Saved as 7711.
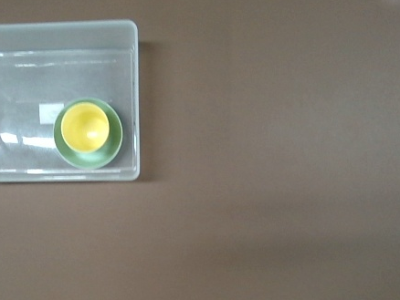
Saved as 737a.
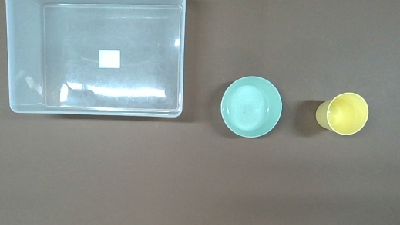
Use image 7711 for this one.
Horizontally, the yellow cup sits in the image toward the left.
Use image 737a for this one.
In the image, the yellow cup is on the right.
